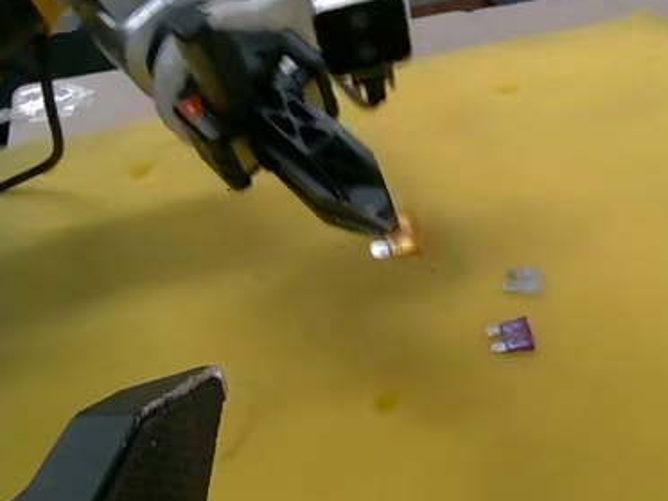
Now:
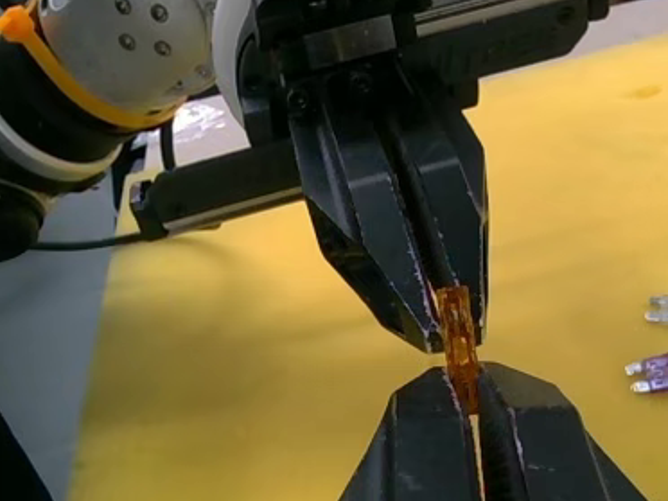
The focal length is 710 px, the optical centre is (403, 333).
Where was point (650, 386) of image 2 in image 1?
[507, 346]
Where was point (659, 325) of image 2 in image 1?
[515, 294]
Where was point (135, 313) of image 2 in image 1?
[4, 288]
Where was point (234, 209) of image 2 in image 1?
moved
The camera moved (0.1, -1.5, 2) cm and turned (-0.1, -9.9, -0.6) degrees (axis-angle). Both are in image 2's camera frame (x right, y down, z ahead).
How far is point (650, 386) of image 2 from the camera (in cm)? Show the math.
Match in image 1: (507, 346)
Lens distortion: small
With the camera's turn undone = (507, 346) rotated by (0.1, 9.9, 0.6) degrees = (637, 347)
Disparity in y = 347 - 386 = -39 px
Pixels from centre = 347 - 333 = 14 px
Depth = (focal length · move down - pixels from centre · move ahead) / disparity = (710 · (-1.5) - 14 · 2) / (-39) = (-1065 - 28) / (-39) = -1093 / (-39) = 28.0 cm
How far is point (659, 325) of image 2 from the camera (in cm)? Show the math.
Match in image 1: (515, 294)
Lens distortion: small
With the camera's turn undone = (515, 294) rotated by (0.1, 9.9, 0.6) degrees = (646, 293)
Disparity in y = 293 - 325 = -32 px
Pixels from centre = 293 - 333 = -40 px
Depth = (focal length · move down - pixels from centre · move ahead) / disparity = (710 · (-1.5) - (-40) · 2) / (-32) = (-1065 - (-80)) / (-32) = -985 / (-32) = 30.8 cm
